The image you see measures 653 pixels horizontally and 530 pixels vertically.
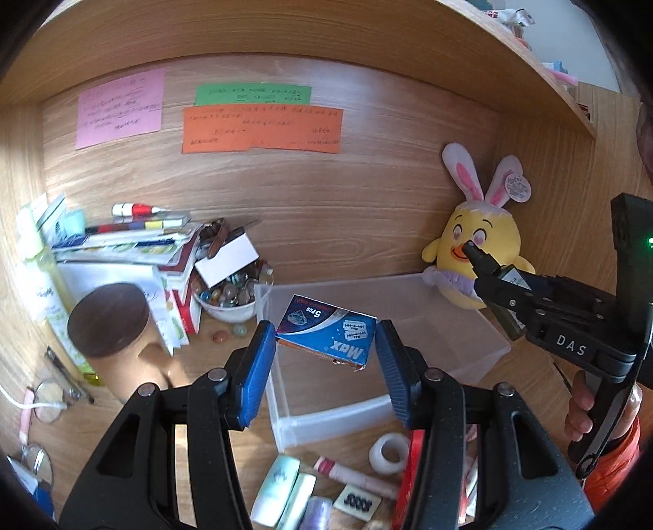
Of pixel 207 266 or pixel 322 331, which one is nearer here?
pixel 322 331

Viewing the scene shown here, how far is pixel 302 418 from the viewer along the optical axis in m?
0.149

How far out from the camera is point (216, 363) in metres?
0.256

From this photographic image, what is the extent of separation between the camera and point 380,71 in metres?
0.266

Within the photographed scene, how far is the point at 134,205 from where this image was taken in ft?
0.836

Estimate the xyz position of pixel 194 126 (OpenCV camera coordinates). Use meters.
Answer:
(-0.164, -0.170, 0.245)

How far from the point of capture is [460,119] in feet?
1.089

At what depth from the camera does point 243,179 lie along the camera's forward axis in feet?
0.992

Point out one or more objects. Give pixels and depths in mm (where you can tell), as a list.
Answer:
- clear plastic bin (469,326)
- razor-blade box (325,334): 114 mm

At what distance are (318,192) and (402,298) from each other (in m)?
0.190

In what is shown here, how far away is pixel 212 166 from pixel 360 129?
0.673 feet

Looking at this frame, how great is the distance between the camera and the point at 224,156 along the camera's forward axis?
279 mm

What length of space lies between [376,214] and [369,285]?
0.136 meters

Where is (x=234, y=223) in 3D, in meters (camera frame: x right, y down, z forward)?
(-0.129, -0.057, 0.328)

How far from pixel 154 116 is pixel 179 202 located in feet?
0.408

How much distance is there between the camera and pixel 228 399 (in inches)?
2.61

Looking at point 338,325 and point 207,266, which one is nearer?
point 338,325

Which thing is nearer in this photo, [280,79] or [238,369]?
[238,369]
